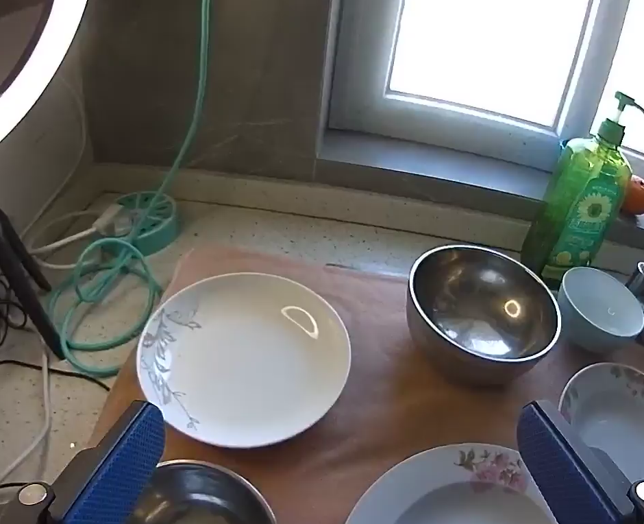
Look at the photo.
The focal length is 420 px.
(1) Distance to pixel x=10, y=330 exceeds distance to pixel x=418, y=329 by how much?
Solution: Pixel x=10, y=330 is 2.1 inches farther back.
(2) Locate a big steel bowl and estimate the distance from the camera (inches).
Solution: x=484, y=312, 15.1 inches
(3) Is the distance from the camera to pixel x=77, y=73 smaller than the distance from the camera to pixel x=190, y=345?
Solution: No.
